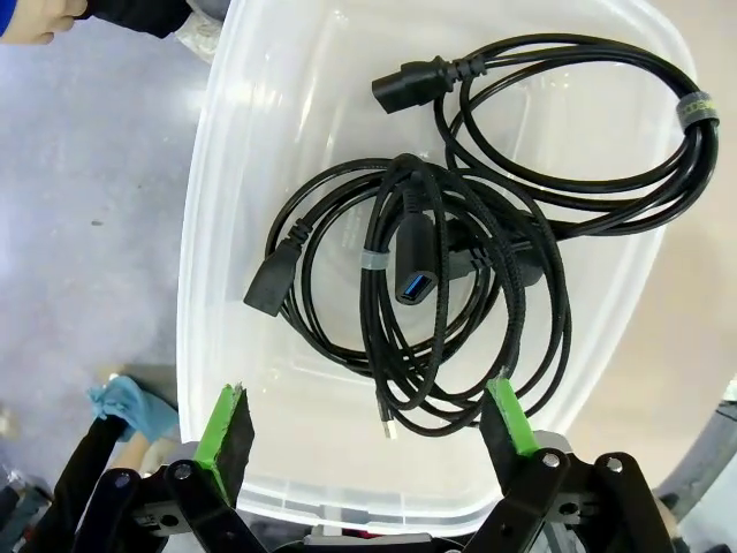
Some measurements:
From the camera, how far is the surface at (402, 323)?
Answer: Approx. 298 millimeters
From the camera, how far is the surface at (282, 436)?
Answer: Approx. 285 millimeters
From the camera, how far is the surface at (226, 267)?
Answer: Approx. 195 millimeters
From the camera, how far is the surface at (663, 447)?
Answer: Approx. 406 millimeters
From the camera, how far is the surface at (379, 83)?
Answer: Approx. 214 millimeters
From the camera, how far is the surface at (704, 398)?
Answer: Approx. 379 millimeters
